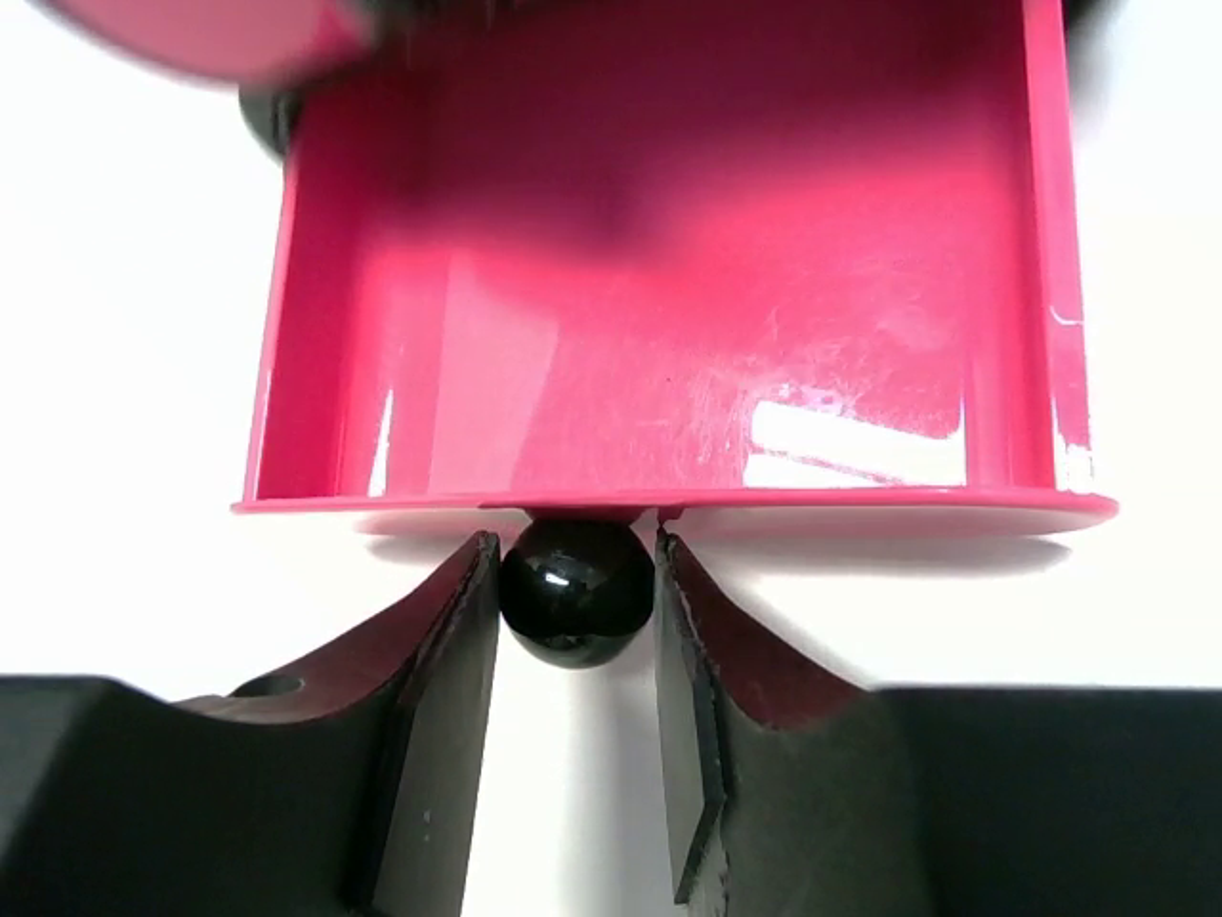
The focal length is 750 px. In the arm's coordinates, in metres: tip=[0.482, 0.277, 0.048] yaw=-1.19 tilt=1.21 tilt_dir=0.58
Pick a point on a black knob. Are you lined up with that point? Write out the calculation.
Black knob: at (575, 574)
Where the gripper would land if lowered vertically: (579, 553)
Error right in the picture ~ 0.006 m
Error up in the picture ~ -0.007 m
Picture right, in the arm's axes = (cos(yaw), sin(yaw)) = (cos(-1.19), sin(-1.19)) = (0.372, -0.928)
Picture up, in the arm's axes = (-sin(yaw), cos(yaw)) = (0.928, 0.372)
Move = error right * picture right + error up * picture up = 0.006 * (0.372, -0.928) + (-0.007) * (0.928, 0.372) = (-0.004, -0.008) m
Target = tip + move = (0.482, 0.277) + (-0.004, -0.008) = (0.478, 0.269) m
Distance to move = sqrt((-0.004)**2 + (-0.008)**2) = 0.009 m
Lined up (within 0.02 m)? 0.009 < 0.02, so yes
